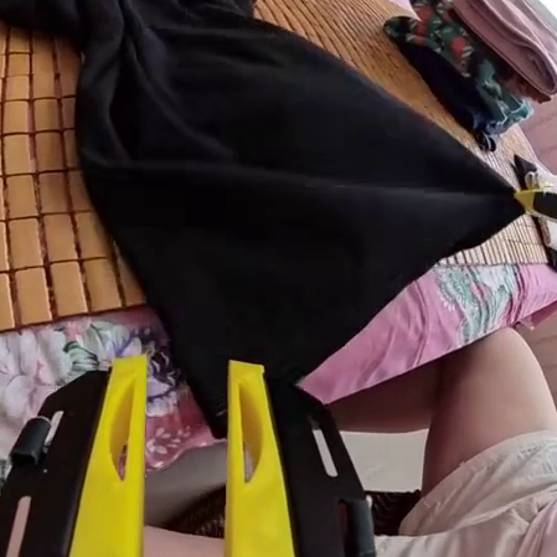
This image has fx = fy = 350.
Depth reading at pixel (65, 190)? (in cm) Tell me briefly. Looks like 25.7 cm.
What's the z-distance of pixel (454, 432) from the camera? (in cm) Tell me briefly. 48.3 cm from the camera.
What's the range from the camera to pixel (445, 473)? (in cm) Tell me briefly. Around 42.6 cm.
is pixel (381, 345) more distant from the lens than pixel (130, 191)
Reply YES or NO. YES.
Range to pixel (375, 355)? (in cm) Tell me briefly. Looks like 39.8 cm.
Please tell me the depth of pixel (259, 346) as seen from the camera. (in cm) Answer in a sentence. The depth is 26.7 cm.
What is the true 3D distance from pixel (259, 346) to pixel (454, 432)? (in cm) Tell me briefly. About 40.4 cm apart.
